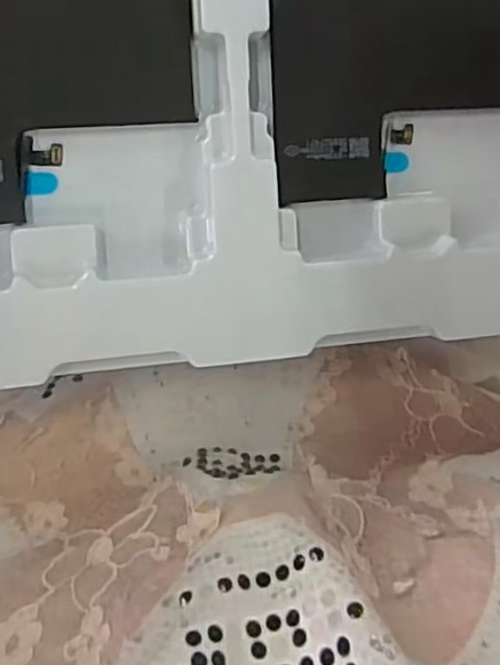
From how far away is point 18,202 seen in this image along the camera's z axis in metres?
0.173

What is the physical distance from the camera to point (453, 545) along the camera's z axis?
0.189 meters

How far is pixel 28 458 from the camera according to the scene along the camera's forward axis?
226 mm

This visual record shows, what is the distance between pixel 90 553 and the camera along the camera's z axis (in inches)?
7.73

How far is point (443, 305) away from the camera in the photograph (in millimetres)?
199

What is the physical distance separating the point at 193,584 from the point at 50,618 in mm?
34

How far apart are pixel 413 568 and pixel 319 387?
0.261ft

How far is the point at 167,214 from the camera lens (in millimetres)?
185

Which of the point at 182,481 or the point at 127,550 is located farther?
the point at 182,481

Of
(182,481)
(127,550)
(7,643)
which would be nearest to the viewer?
(7,643)

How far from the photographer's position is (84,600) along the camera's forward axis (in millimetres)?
183

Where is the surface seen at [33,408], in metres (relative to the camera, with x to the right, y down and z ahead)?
(-0.071, 0.022, 0.234)

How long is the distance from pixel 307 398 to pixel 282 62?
0.122 metres

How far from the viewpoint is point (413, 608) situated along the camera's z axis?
0.600 ft

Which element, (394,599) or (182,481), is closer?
(394,599)

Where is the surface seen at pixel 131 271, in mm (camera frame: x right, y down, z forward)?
(-33, -18, 187)

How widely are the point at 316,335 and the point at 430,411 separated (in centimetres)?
8.3

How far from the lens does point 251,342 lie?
0.621 feet

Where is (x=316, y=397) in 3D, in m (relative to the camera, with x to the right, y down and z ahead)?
(0.022, 0.019, 0.254)

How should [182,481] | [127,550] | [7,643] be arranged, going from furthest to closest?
[182,481] > [127,550] > [7,643]

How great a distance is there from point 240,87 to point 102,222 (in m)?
0.052
